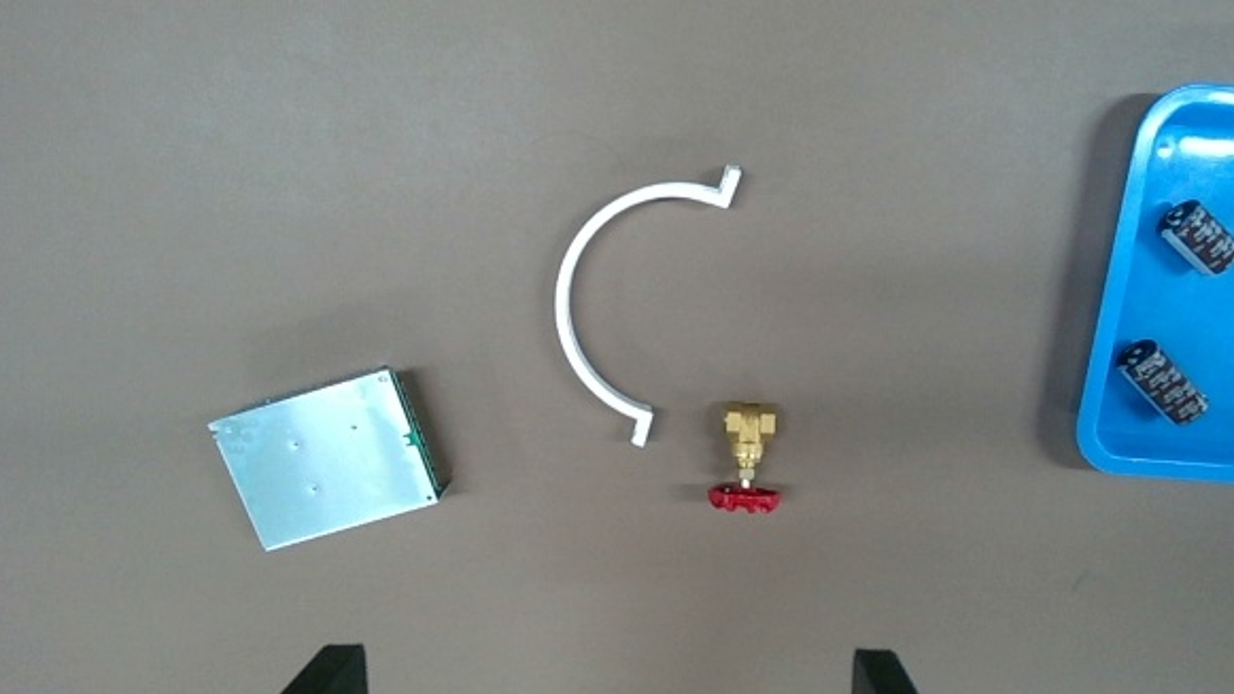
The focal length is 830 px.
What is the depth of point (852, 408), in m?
0.59
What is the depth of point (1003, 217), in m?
0.56
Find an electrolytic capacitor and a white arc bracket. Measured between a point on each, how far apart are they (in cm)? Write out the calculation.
Electrolytic capacitor: pixel (1143, 361), depth ≈ 56.2 cm
White arc bracket: pixel (665, 192), depth ≈ 53.3 cm
Gap in the image plane ≈ 34.6 cm
Depth gap = 56.2 − 53.3 = 2.9 cm
Total distance = √(gap in the image plane² + depth gap²) = √(34.6² + 2.9²) = 34.7 cm
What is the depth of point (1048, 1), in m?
0.53
